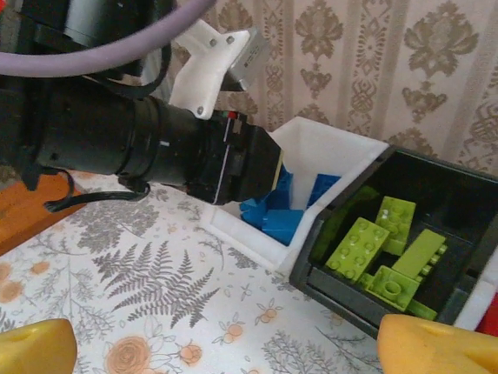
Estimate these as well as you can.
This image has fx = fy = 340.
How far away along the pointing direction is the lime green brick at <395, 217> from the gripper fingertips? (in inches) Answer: About 9.6 inches
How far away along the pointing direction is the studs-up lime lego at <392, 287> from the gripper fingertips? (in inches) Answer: About 6.1 inches
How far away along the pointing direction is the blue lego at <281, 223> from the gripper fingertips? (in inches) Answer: About 9.5 inches
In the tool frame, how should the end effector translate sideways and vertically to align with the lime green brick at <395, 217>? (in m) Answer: 0.181 metres right / 0.090 metres down
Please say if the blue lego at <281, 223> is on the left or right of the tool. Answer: Right
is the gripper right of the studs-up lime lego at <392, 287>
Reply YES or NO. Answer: NO
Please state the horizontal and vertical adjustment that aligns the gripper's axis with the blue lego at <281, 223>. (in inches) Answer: 2.4 inches right / 3.7 inches down
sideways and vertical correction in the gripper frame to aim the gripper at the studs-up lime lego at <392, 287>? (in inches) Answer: 5.6 inches right / 4.3 inches down
